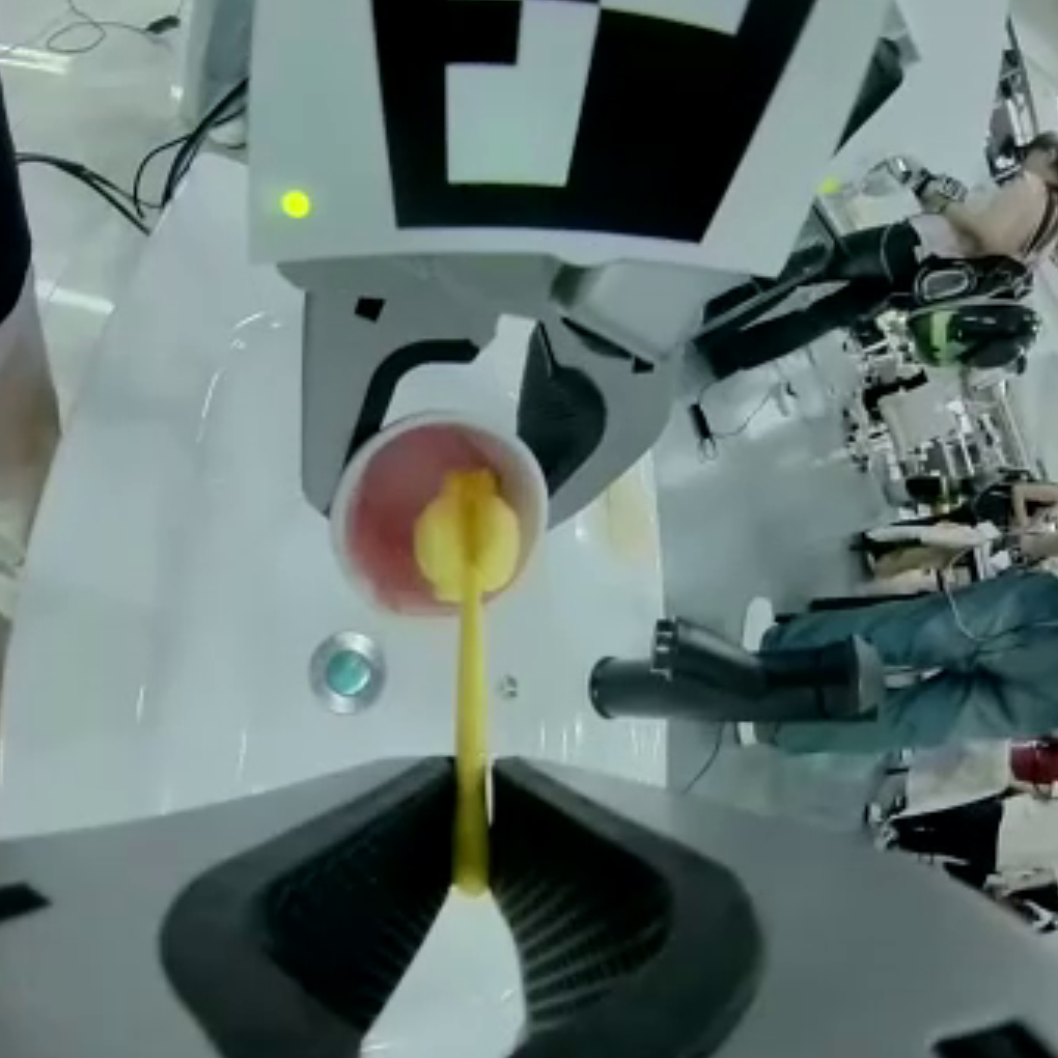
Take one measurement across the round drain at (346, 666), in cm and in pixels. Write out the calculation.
Physical span ≈ 4.5 cm
Endpoints: (346, 630), (346, 714)
Span in pixels = 714 - 630 = 84 px
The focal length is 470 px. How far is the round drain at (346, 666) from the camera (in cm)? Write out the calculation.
Distance from the camera = focal length * physical span / span in pixels = 470 * 4.5 / 84 = 25.2 cm
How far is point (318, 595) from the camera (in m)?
0.240
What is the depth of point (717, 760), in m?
1.270
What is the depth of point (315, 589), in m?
0.240
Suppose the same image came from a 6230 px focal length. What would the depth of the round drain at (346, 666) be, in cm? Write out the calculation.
Distance from the camera = focal length * physical span / span in pixels = 6230 * 4.5 / 84 = 333.8 cm
